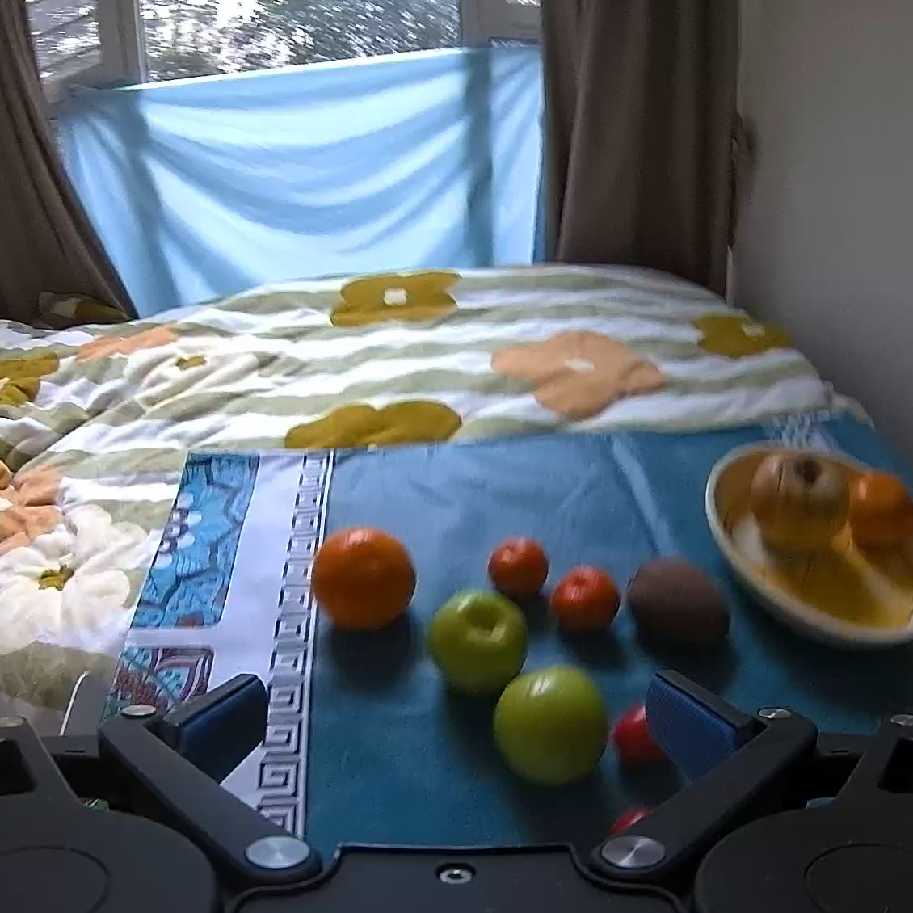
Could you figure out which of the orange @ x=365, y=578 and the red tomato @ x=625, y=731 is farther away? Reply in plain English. The orange, it's more distant.
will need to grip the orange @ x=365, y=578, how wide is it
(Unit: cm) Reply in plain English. Around 5.9 centimeters across.
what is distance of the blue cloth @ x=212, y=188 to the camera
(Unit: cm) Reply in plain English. Roughly 134.4 centimeters from the viewpoint.
